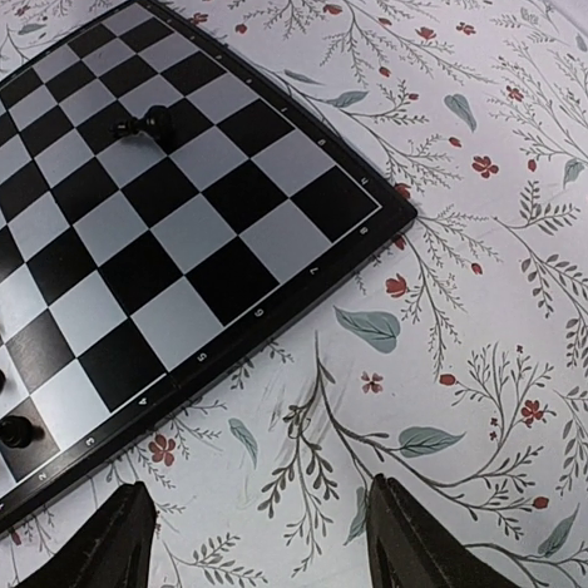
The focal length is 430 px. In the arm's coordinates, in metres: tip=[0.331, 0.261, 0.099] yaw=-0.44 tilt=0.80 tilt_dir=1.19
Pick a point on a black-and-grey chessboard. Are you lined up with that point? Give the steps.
Black-and-grey chessboard: at (133, 262)
Spot straight below the gripper: (270, 472)
Error right in the picture ≈ -0.063 m
Error up in the picture ≈ 0.098 m
Picture right, in the arm's axes = (cos(yaw), sin(yaw)) = (cos(-0.44), sin(-0.44)) = (0.905, -0.426)
Picture up, in the arm's axes = (-sin(yaw), cos(yaw)) = (0.426, 0.905)
Move = error right × picture right + error up × picture up = -0.063 × (0.905, -0.426) + 0.098 × (0.426, 0.905) = (-0.015, 0.116) m
New position = tip + move = (0.331, 0.261) + (-0.015, 0.116) = (0.316, 0.377) m
Length of the move = √((-0.015)² + 0.116²) = 0.117 m
Lined up (within 0.02 m)? 0.117 ≥ 0.02, so no
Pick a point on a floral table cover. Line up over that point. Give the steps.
Floral table cover: at (473, 369)
Spot straight below the gripper: (270, 472)
Error right in the picture ≈ 0.100 m
Error up in the picture ≈ 0.041 m
Picture right, in the arm's axes = (cos(yaw), sin(yaw)) = (cos(-0.44), sin(-0.44)) = (0.905, -0.426)
Picture up, in the arm's axes = (-sin(yaw), cos(yaw)) = (0.426, 0.905)
Move = error right × picture right + error up × picture up = 0.100 × (0.905, -0.426) + 0.041 × (0.426, 0.905) = (0.108, -0.005) m
New position = tip + move = (0.331, 0.261) + (0.108, -0.005) = (0.439, 0.256) m
Length of the move = √(0.108² + (-0.005)²) = 0.108 m
Lined up before moving (within 0.02 m)? 0.108 ≥ 0.02, so no
